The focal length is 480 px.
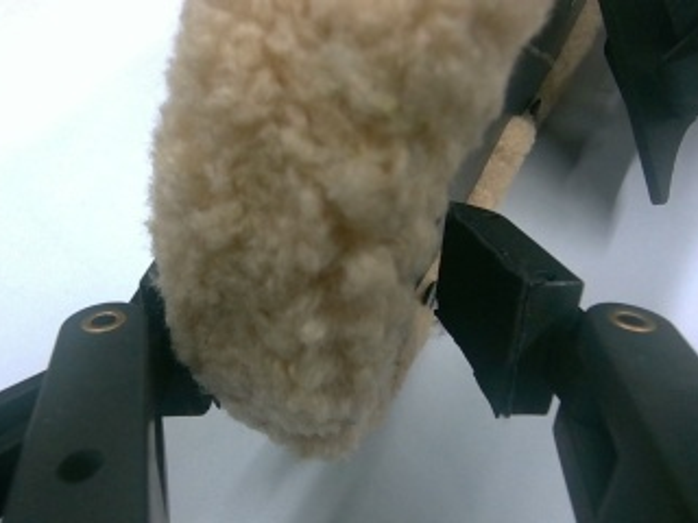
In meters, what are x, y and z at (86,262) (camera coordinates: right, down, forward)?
(-0.091, 0.000, 0.157)

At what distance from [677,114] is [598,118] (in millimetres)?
46

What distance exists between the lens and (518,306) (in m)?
0.080

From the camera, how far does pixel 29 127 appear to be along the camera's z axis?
0.194 m

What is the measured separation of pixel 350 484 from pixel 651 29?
0.537ft

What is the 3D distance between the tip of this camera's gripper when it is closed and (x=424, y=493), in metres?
0.068

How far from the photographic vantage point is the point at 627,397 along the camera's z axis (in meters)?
0.063

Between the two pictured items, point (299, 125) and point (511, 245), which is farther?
point (511, 245)

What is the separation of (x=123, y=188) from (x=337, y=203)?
0.474 ft

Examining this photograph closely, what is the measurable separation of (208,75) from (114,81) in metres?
0.187

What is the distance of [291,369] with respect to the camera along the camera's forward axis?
0.234 ft

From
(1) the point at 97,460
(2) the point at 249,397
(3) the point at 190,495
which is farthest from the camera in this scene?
(3) the point at 190,495

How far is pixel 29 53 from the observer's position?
0.734 ft

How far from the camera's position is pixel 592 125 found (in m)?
0.199

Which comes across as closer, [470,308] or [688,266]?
[470,308]

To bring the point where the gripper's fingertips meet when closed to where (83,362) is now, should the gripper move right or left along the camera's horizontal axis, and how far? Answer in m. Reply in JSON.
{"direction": "left", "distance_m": 0.034}

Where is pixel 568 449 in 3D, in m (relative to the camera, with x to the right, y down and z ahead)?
(0.035, 0.030, 0.078)

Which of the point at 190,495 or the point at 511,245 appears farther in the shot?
the point at 190,495

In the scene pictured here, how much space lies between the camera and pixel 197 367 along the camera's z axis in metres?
0.078

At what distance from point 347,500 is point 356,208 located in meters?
0.088

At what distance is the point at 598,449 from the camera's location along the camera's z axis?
7.2cm

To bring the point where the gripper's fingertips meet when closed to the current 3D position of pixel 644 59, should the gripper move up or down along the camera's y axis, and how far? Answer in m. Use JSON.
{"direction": "up", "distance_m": 0.058}

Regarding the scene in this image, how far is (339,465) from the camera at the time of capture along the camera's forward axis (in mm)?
124

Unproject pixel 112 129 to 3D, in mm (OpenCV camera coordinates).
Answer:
(-101, -56, 194)

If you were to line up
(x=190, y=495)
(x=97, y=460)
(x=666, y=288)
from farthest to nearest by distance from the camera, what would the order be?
(x=666, y=288), (x=190, y=495), (x=97, y=460)

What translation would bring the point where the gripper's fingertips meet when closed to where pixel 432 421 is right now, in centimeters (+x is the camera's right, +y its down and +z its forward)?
(2.6, 4.8, 2.3)

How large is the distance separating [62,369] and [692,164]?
215mm
